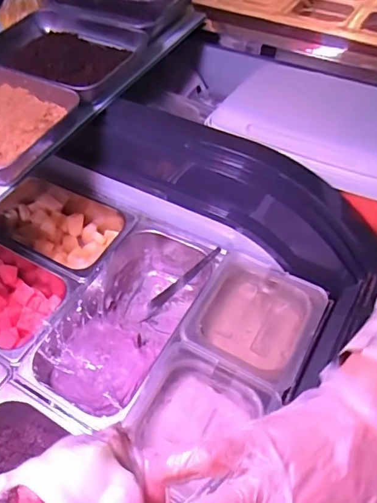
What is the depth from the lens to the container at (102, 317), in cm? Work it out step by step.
Edges: (186, 239), (56, 412)
Physical size parallel to the image plane ~ 33.7 cm
Size in pixels = sqrt((186 - 56)**2 + (412 - 239)**2) = 216 px
Focal length ~ 470 px
Depth = focal length * physical size / size in pixels = 470 * 33.7 / 216 = 73.3 cm
